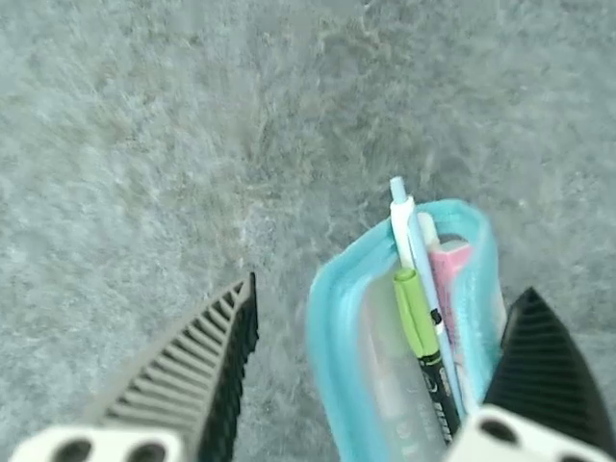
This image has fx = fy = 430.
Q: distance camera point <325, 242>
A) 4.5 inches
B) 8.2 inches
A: B
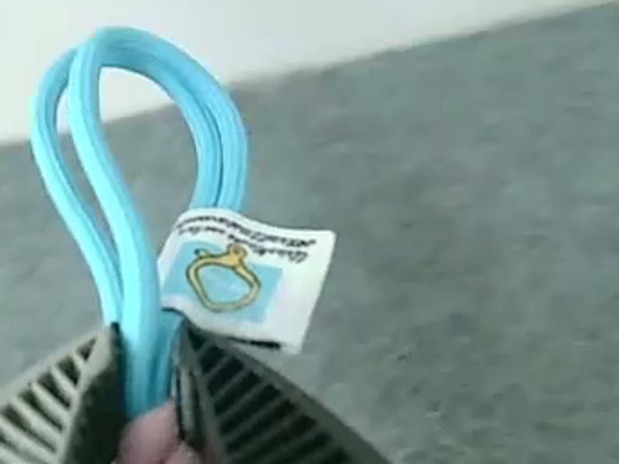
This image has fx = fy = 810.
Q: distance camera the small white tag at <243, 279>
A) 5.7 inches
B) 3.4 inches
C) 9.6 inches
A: A
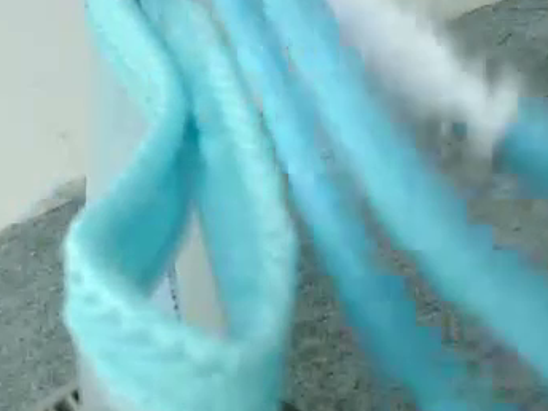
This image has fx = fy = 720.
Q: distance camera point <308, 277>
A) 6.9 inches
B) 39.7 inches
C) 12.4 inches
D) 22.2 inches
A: C
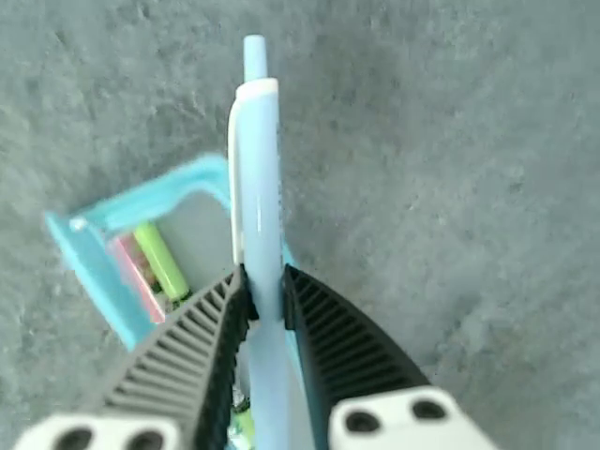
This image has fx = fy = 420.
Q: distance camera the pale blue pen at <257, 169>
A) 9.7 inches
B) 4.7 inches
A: B
